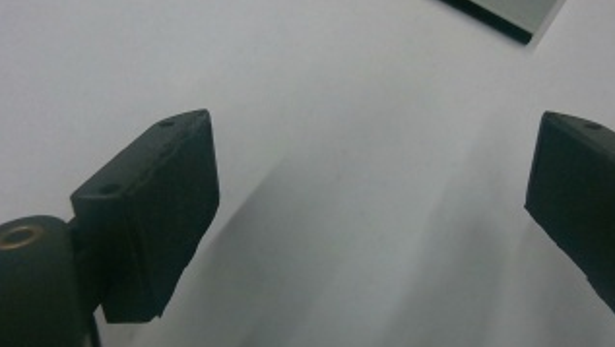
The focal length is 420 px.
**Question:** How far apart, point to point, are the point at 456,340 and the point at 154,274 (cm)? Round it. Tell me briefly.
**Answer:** Around 7 cm, point to point.

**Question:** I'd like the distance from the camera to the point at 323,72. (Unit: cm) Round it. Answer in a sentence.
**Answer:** The camera is 13 cm from the point at 323,72.

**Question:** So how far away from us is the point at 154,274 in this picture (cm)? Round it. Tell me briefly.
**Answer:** Around 8 cm.

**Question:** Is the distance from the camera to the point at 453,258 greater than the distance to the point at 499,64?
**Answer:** nope

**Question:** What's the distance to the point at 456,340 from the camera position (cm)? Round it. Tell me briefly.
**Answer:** Somewhere near 10 cm.

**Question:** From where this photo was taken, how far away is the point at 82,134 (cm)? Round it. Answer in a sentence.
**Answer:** I'd say 12 cm.

